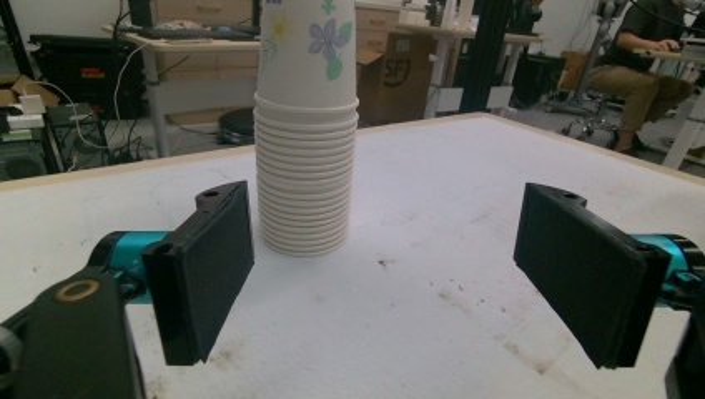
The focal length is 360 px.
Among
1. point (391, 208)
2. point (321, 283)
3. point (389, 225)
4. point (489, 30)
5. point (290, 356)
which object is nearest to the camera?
point (290, 356)

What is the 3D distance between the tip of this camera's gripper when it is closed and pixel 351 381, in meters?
0.110

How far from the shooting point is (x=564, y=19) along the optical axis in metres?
3.923

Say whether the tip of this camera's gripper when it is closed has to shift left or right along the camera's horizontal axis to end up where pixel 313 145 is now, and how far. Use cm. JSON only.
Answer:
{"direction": "left", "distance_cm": 3.5}

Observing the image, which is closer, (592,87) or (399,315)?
(399,315)

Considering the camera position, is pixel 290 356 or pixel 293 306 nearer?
pixel 290 356

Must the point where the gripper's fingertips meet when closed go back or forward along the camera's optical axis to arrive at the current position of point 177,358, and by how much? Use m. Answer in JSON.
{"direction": "back", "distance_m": 0.042}

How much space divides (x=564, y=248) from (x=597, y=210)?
0.369 metres

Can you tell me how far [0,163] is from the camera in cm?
110.3

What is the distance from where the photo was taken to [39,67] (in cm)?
203.8

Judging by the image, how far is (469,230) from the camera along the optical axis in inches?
12.77

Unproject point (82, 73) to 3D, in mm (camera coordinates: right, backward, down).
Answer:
(-1606, -2124, -746)

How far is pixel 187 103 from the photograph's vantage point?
1.745 meters

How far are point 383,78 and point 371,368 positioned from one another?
2.542m

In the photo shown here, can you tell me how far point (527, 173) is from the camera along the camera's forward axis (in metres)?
0.463

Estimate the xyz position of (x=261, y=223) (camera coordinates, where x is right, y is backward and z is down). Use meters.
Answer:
(-0.069, -0.274, 0.018)

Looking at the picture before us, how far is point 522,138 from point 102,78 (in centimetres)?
247.8

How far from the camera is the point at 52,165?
1.200m

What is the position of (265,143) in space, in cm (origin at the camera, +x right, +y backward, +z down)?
(-5.8, -23.9, -3.7)

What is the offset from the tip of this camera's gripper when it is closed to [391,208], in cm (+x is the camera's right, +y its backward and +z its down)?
(2.8, -23.3, 0.1)

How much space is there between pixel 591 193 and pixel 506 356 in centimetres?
30.8

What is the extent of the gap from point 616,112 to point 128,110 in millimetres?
3985

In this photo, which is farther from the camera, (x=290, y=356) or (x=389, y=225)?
(x=389, y=225)

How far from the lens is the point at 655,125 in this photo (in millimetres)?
3171

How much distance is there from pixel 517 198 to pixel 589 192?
0.353ft

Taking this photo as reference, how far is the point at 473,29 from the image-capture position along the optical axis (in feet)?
7.316

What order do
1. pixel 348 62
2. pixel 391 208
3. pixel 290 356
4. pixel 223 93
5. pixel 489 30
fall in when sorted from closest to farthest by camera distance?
1. pixel 290 356
2. pixel 348 62
3. pixel 391 208
4. pixel 489 30
5. pixel 223 93
